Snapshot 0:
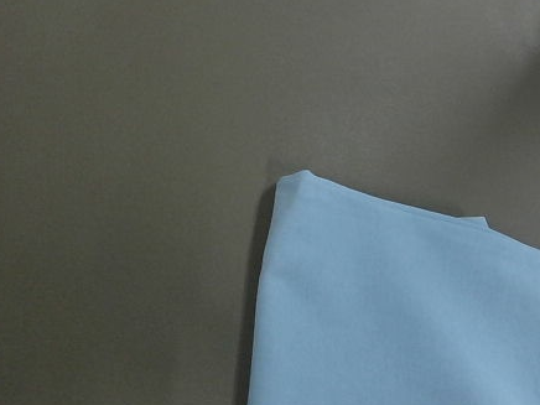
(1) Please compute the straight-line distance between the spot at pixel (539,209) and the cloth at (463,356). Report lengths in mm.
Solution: ~105 mm
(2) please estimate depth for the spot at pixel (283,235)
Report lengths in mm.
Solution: ~246 mm
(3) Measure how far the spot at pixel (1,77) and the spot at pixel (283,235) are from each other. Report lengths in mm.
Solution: ~126 mm
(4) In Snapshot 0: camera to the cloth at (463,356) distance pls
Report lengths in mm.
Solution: ~259 mm
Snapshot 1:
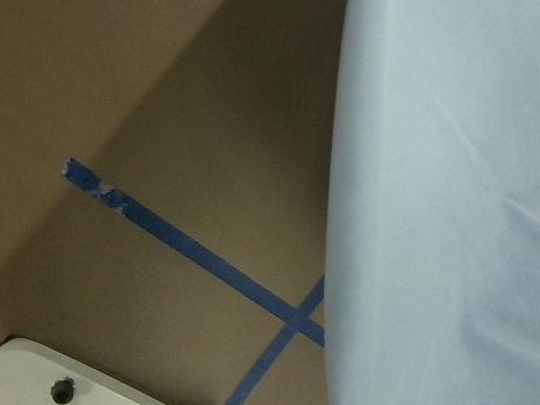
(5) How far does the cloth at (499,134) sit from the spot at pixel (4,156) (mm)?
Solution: ~245 mm
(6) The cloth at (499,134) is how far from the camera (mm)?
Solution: ~306 mm
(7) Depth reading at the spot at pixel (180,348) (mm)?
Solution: ~301 mm
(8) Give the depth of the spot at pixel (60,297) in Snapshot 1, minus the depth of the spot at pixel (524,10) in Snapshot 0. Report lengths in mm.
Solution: -95 mm
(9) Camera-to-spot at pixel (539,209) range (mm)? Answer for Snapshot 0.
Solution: ~314 mm
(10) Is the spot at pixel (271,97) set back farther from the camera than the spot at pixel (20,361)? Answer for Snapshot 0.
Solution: Yes
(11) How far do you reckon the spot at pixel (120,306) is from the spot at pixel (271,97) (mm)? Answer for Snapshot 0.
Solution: ~118 mm
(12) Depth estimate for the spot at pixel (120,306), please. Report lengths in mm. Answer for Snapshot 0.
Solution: ~212 mm
